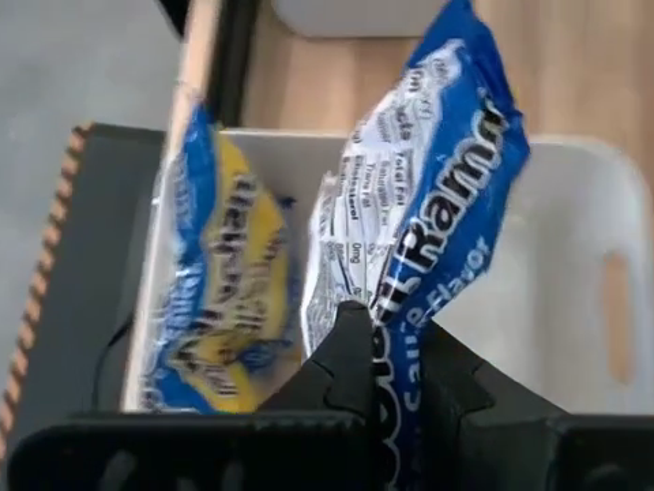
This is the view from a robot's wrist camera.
which farther pixel column 386, row 428 or pixel column 11, row 25 = pixel column 11, row 25
viewer distance to pixel column 408, row 171 = 9.0 centimeters
pixel column 198, row 117 observed depth = 14.6 centimeters
depth of pixel column 581, row 277 = 23.6 centimeters
nearest pick (pixel column 455, row 64, pixel column 91, row 326) = pixel column 455, row 64
range pixel column 91, row 326 to pixel column 198, row 117 = 80.1 centimeters
